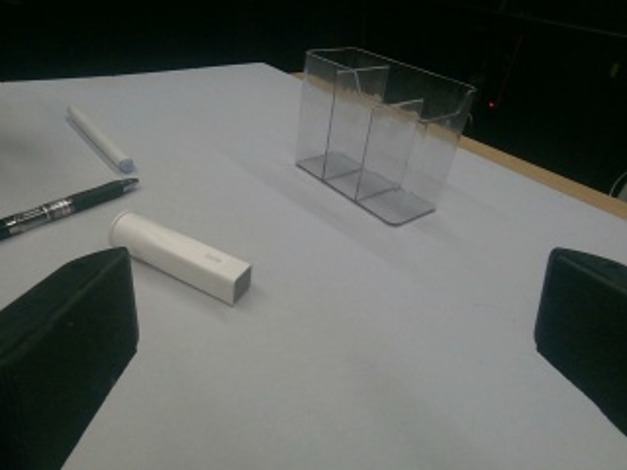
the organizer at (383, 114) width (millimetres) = 131
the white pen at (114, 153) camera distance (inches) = 14.2
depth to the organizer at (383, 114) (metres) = 0.298
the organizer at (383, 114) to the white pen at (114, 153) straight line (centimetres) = 22.3
